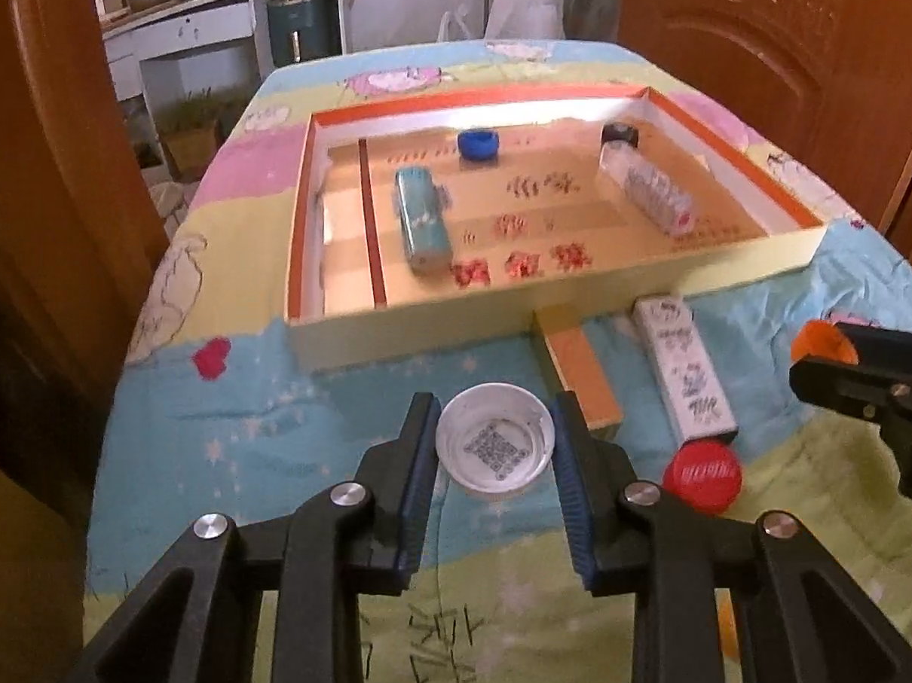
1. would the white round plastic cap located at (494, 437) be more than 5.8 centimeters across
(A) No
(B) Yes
A
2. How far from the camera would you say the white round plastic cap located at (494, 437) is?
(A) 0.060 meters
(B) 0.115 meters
B
